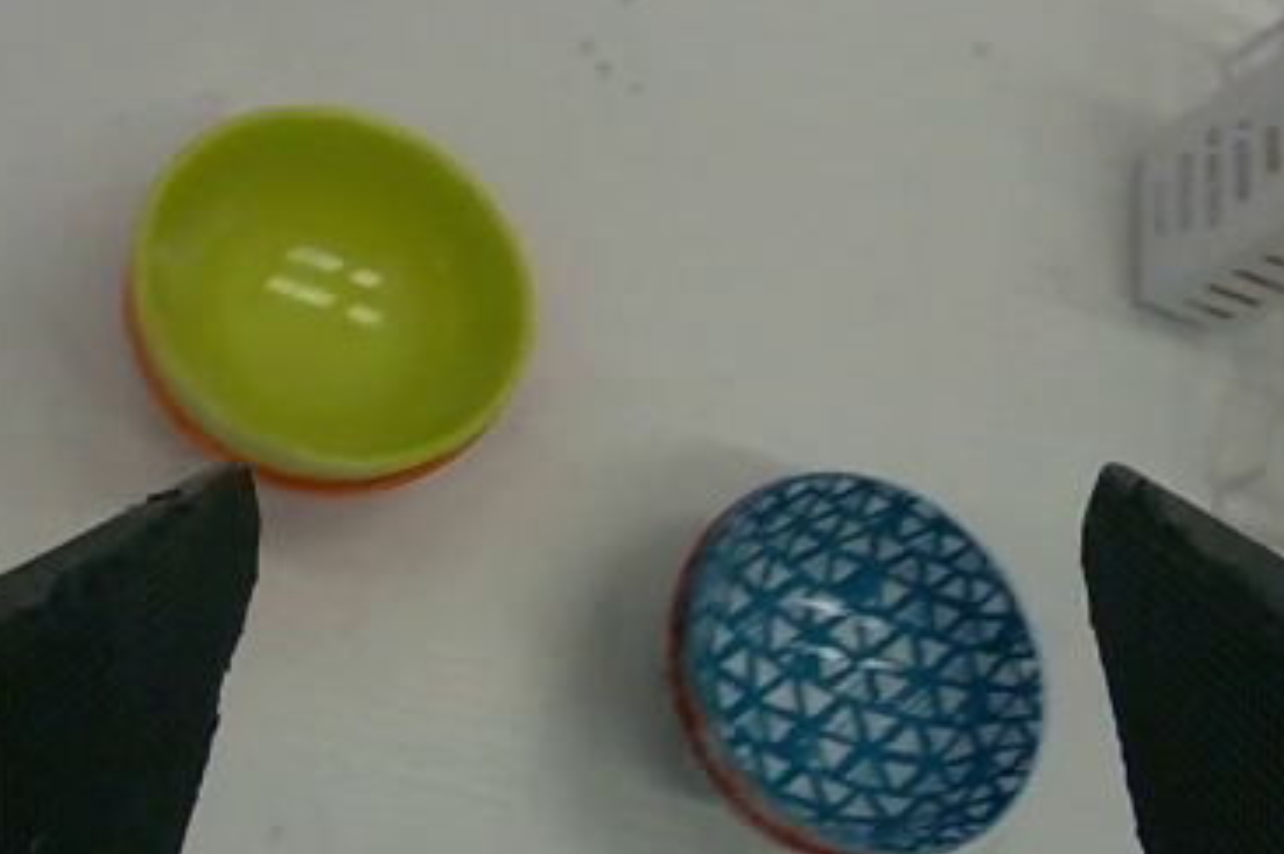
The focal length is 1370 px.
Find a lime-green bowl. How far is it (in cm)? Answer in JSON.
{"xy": [330, 313], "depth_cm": 41.6}
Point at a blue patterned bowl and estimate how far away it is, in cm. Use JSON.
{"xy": [851, 645], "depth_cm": 45.4}
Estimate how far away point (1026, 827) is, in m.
0.48
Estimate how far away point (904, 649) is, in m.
0.45
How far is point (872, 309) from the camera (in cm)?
52.9
